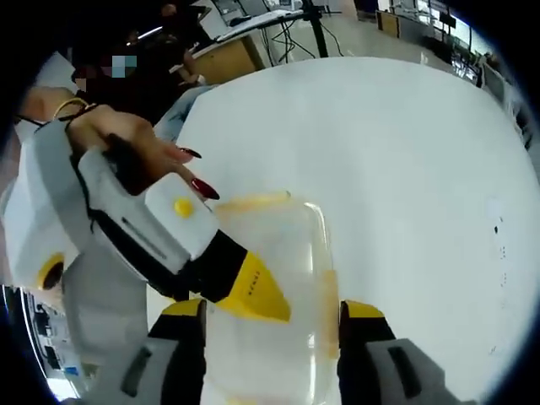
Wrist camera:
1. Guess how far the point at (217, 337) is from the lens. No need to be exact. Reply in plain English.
It's about 7 inches away.
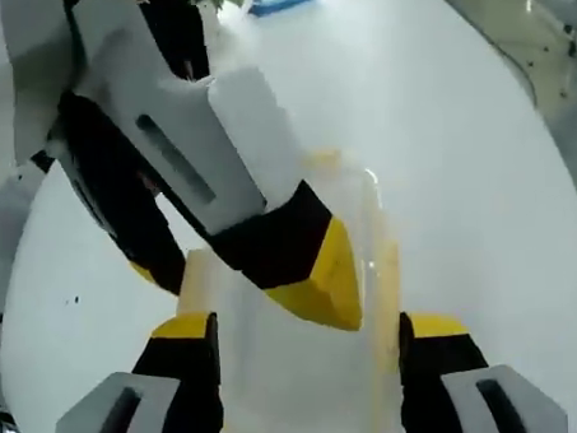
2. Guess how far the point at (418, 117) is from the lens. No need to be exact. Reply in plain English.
It's about 9 inches away.
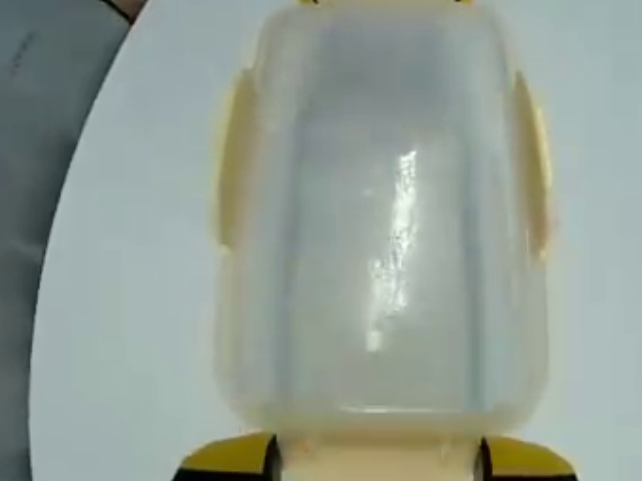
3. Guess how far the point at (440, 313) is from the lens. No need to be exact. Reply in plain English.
It's about 8 inches away.
